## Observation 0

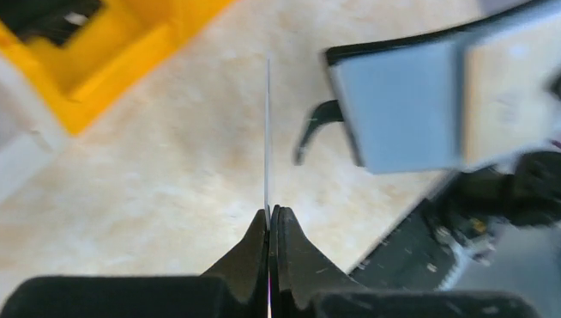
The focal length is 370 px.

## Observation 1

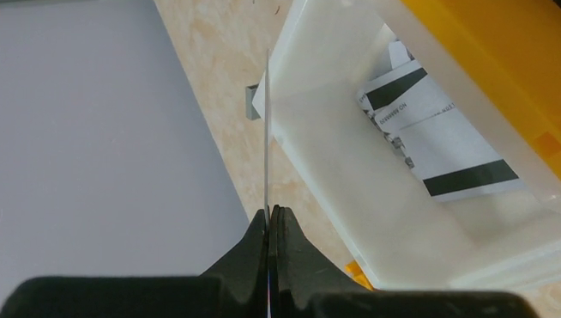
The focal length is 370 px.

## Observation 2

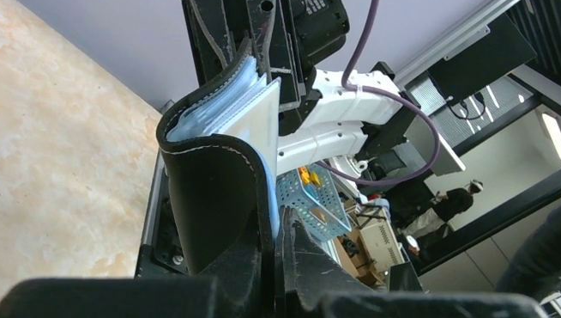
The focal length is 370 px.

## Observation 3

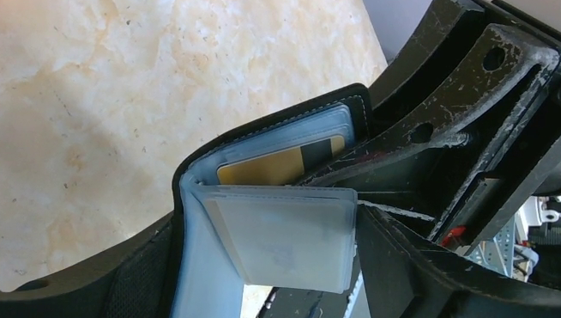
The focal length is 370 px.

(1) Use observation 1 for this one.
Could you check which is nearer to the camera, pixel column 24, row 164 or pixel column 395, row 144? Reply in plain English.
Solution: Comparing how far pixel column 24, row 164 and pixel column 395, row 144 are from the camera, the nearer is pixel column 395, row 144.
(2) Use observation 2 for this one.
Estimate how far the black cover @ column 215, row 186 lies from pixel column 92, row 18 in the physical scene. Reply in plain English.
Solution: The distance from pixel column 92, row 18 to the black cover @ column 215, row 186 is 664 mm.
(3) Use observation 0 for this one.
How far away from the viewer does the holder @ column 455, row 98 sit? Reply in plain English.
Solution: From the lens, the holder @ column 455, row 98 is about 211 mm away.
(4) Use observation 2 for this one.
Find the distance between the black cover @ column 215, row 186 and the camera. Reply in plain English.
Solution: The distance between the camera and the black cover @ column 215, row 186 comes out to 129 mm.
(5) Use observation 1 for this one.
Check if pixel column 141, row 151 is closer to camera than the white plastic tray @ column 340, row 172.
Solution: No.
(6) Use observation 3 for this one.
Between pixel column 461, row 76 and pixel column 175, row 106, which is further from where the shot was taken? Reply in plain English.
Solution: Comparing pixel column 461, row 76 and pixel column 175, row 106, the more distant object is pixel column 175, row 106.
